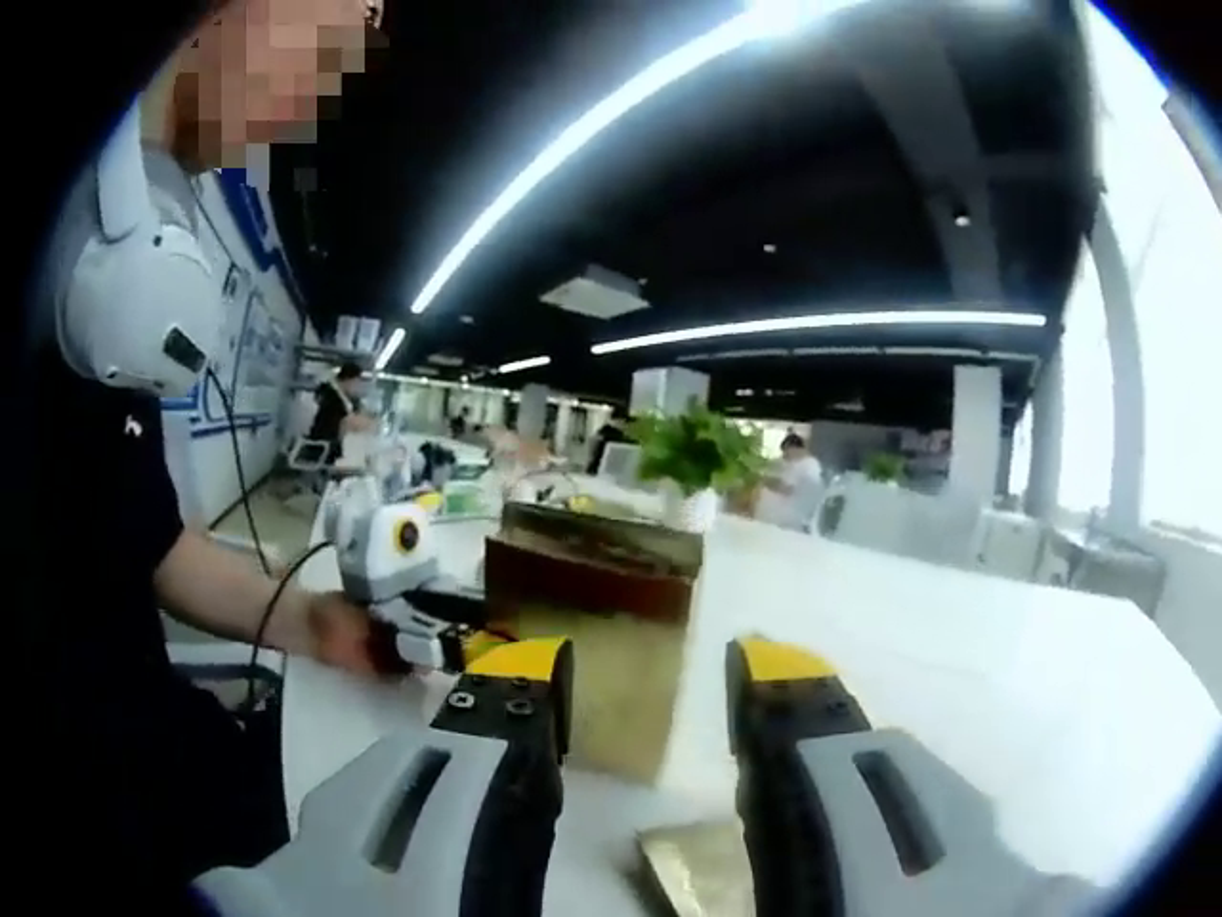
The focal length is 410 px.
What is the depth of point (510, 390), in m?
5.443
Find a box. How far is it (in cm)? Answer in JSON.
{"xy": [600, 581], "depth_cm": 20.6}
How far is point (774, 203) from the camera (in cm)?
248.3
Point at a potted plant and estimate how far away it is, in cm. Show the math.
Location: (697, 449)
Edges: (652, 479), (761, 452)
Size in the image = sqrt((761 - 652)^2 + (479 - 452)^2) = 112 px
Actual size ≈ 28.5 cm
Distance = focal length * actual size / size in the image = 410 * 28.5 / 112 = 104.3 cm
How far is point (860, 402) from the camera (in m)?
4.917
